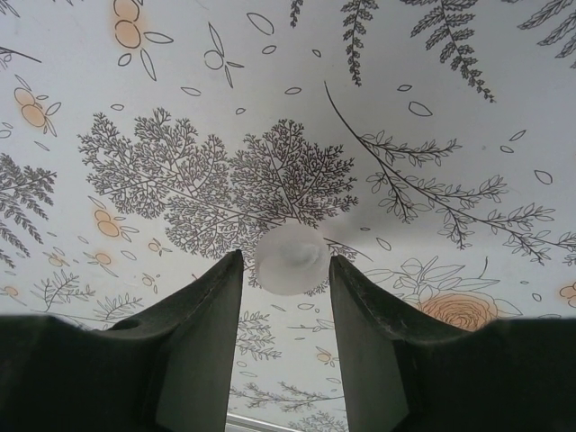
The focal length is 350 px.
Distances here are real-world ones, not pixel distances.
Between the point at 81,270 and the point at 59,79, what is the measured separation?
0.111m

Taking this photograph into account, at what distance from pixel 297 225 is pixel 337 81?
6.3 cm

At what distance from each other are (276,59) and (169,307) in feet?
0.281

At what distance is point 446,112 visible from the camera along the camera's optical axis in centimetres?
11.9

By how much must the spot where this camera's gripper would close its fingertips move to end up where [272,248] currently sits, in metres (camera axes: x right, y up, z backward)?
(-0.006, 0.005, -0.002)

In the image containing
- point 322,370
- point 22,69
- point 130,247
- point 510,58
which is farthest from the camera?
point 322,370

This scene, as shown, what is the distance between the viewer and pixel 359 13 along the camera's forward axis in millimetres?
107

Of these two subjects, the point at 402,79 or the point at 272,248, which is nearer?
the point at 402,79

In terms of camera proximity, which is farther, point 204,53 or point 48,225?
point 48,225

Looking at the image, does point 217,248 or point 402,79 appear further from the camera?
point 217,248

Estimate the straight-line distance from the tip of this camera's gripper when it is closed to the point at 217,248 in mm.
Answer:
42

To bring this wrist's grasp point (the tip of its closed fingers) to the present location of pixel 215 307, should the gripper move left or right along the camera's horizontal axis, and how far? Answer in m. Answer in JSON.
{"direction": "left", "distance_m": 0.018}

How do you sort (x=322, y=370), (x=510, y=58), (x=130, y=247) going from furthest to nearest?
(x=322, y=370), (x=130, y=247), (x=510, y=58)

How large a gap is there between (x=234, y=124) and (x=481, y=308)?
0.139 m

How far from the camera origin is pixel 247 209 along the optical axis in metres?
0.156

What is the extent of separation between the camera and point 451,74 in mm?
112

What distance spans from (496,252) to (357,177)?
6.7cm

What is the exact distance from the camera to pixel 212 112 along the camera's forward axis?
0.134m

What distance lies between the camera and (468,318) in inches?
6.68

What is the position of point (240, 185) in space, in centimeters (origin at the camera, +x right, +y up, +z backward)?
(-2.1, 1.2, -15.0)

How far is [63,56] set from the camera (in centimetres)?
13.2

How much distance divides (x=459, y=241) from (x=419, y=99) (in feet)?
0.208

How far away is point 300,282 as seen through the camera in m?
0.153

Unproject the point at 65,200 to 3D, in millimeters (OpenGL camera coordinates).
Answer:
(-111, 7, -174)

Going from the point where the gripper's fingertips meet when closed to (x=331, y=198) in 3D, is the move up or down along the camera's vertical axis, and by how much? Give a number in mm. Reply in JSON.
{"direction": "up", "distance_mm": 26}

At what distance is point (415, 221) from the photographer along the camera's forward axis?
0.145 m

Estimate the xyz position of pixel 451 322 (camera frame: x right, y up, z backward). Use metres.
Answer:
(0.080, -0.053, -0.174)
